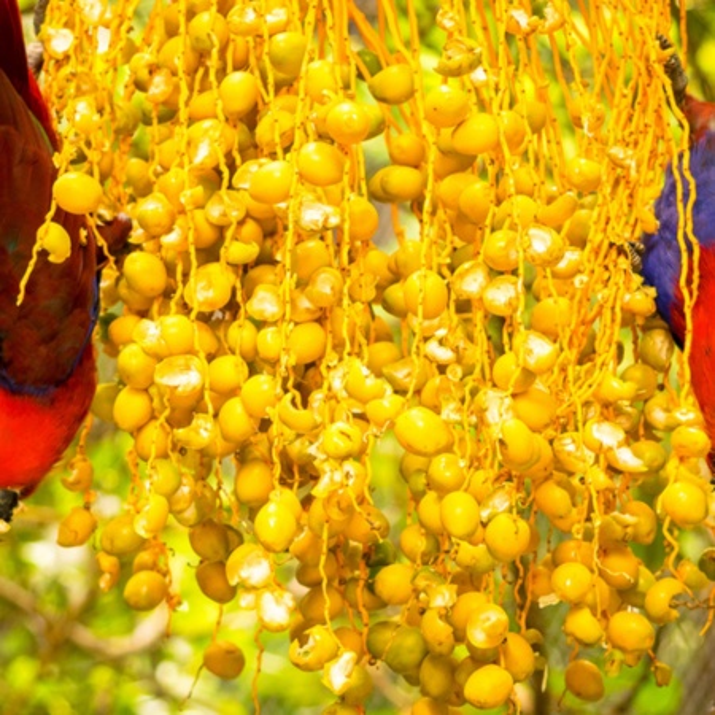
**The yellow round fruit at (x=423, y=432) width? No need to be exact.**
Approx. 18 mm.

**What is the depth value of the yellow round fruit at (x=423, y=432)? No need to be exact.**
Approx. 751 mm.

